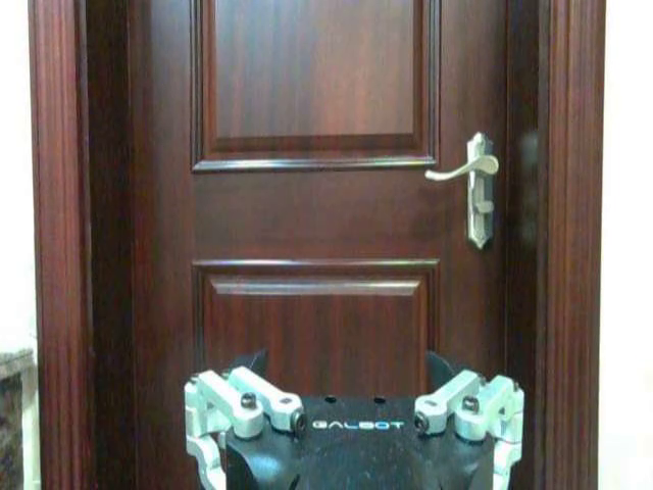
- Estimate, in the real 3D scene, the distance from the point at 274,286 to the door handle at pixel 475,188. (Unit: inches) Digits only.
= 14
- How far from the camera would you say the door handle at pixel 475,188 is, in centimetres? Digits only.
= 55
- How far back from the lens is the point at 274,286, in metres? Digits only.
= 0.59
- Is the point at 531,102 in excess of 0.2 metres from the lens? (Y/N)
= Y
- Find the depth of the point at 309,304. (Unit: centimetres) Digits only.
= 58
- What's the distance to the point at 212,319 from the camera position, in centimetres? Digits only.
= 59
